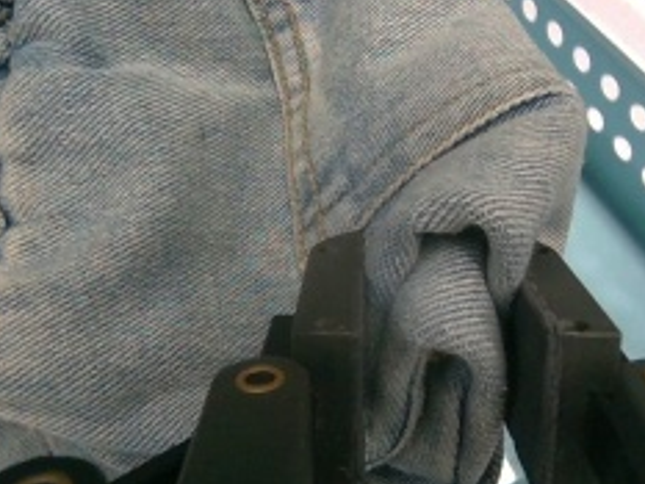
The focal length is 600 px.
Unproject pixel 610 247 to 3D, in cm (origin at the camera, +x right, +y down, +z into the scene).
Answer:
(10.0, 0.2, 20.1)

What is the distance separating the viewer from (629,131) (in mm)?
190

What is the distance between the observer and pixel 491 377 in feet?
0.279

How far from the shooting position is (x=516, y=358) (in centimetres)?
8.6

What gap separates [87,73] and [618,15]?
16.2 cm

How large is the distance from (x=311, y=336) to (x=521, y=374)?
0.103 ft

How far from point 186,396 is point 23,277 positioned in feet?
0.114

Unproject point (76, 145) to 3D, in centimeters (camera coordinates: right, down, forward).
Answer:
(-4.9, -2.0, 12.6)

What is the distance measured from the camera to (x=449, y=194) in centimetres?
9.0

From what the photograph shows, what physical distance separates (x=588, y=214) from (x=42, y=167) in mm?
173

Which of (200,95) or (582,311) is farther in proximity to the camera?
(200,95)

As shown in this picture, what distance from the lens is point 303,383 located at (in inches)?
2.76

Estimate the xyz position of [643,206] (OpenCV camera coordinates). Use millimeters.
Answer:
(109, -12, 195)

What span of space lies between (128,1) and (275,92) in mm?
40

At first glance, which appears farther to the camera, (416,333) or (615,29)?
(615,29)

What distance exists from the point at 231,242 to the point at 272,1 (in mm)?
71

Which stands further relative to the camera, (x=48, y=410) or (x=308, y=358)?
(x=48, y=410)

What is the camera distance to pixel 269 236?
13.9 cm

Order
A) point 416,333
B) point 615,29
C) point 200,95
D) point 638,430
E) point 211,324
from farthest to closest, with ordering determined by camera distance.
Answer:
1. point 615,29
2. point 200,95
3. point 211,324
4. point 416,333
5. point 638,430

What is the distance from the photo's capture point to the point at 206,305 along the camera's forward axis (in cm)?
11.8

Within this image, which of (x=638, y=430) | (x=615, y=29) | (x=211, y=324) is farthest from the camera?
(x=615, y=29)

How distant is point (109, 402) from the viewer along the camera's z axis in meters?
0.103

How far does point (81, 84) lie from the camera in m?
0.131
